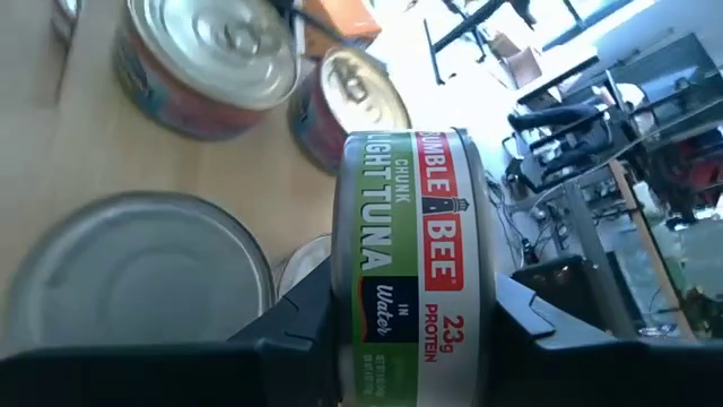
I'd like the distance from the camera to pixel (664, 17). 3.43 meters
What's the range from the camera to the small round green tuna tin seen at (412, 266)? 0.08 meters
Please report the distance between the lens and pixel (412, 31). 3.03 meters
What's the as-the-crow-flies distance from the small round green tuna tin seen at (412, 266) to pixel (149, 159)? 0.16 meters
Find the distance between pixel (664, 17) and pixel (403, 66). 2.73 meters
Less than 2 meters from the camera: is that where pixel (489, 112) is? No
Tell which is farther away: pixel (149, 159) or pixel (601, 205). Pixel (601, 205)
